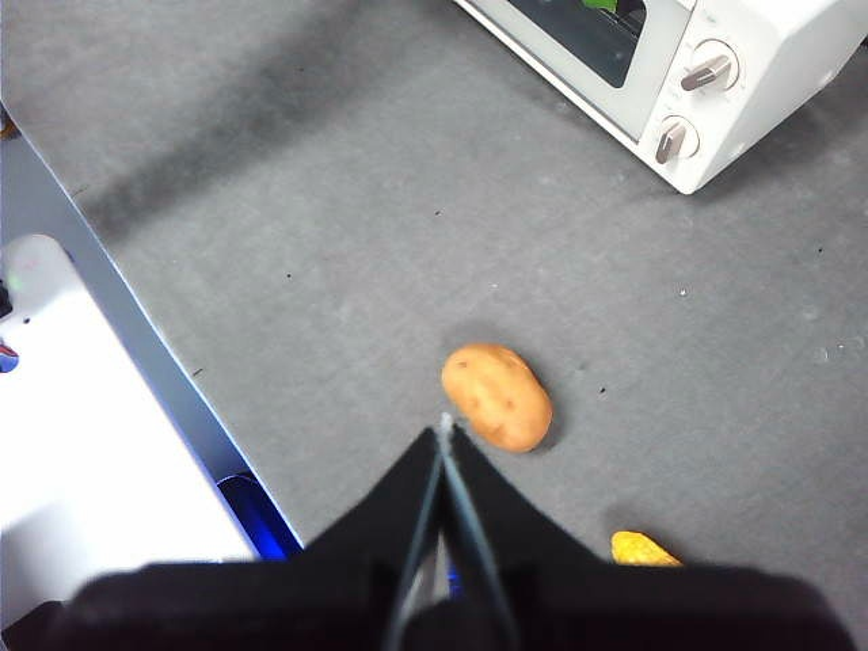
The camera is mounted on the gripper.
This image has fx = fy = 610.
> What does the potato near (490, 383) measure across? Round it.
About 0.06 m across.
